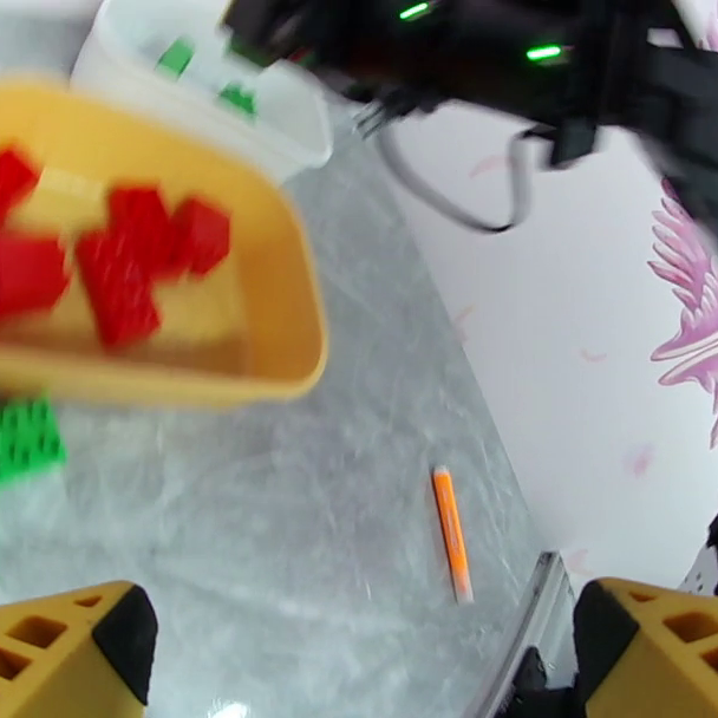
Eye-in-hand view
Q: Give the depth of the yellow tub near 241,338 relative to the camera. Give it in mm. Answer in a sentence.
A: It's about 328 mm away.
Q: How far does the hand need to go straight ahead to be even with the studs-up green brick near 12,439 (mm)? Answer in a sentence.
A: It's 80 mm.
Q: Give the lateral move that would center the gripper on the yellow tub near 241,338. Give it in mm. Tell me briefly.
A: Should be 86 mm to the left.
Q: Does the studs-up green brick near 12,439 lie left or right of the jaws? Tell me briefly.
A: Left, as far as I can tell.
